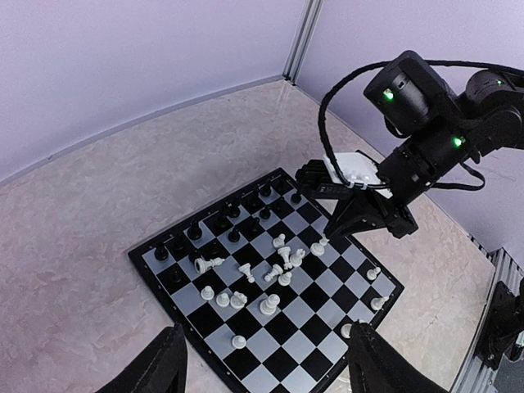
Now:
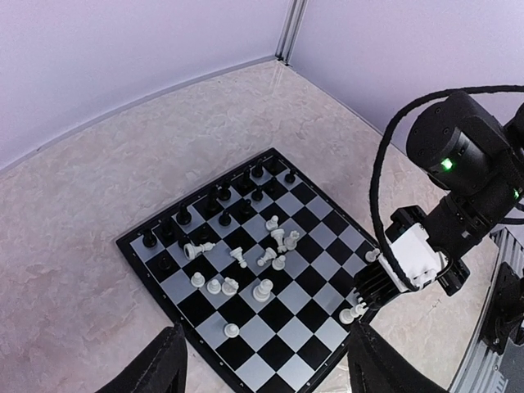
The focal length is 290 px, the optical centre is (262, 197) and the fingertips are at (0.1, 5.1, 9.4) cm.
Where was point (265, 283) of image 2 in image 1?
[273, 298]
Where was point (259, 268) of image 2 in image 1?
[266, 284]
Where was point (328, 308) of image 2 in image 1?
[331, 323]
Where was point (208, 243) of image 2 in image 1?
[218, 258]
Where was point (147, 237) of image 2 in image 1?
[159, 251]
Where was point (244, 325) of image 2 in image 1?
[251, 337]
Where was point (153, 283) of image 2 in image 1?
[164, 295]
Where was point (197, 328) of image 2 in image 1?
[206, 339]
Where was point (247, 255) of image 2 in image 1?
[255, 271]
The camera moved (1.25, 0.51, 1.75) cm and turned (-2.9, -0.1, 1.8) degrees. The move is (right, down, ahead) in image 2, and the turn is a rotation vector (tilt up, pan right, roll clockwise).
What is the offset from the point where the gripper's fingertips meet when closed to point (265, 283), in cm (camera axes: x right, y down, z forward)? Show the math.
Same point in image 1: (273, 298)
Lens distortion: small
Corrected for the turn = (273, 298) rotated by (2.9, 0.1, -1.8) degrees = (276, 281)
Shift in x = 276 − 265 = 11 px
Pixels from centre = 276 − 262 = 14 px
Depth = (focal length × move right − pixels from centre × move ahead) / shift = (290 × 1.25 − 14 × 1.75) / 11 = (362.5 − 24.5) / 11 = 338 / 11 = 30.7 cm
Right of the camera ≈ 0.3 cm
Down from the camera ≈ 9.5 cm
Offset = (right, down, depth) − fingertips = (0.3, 9.5, 30.7) − (0.1, 5.1, 9.4) = (0.2, 4.4, 21.3) cm
Is that point where the fingertips would close? no
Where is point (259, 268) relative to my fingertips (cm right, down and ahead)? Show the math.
Same point in image 1: (266, 284)
Lens distortion: small
Corrected for the turn = (266, 284) rotated by (2.9, 0.1, -1.8) degrees = (269, 268)
Shift in x = 269 − 259 = 10 px
Pixels from centre = 269 − 262 = 7 px
Depth = (focal length × move right − pixels from centre × move ahead) / shift = (290 × 1.25 − 7 × 1.75) / 10 = (362.5 − 12.25) / 10 = 350.25 / 10 = 35.0 cm
Right of the camera ≈ -0.5 cm
Down from the camera ≈ 8.9 cm
Offset = (right, down, depth) − fingertips = (-0.5, 8.9, 35.0) − (0.1, 5.1, 9.4) = (-0.6, 3.8, 25.6) cm
Is that point where the fingertips would close? no
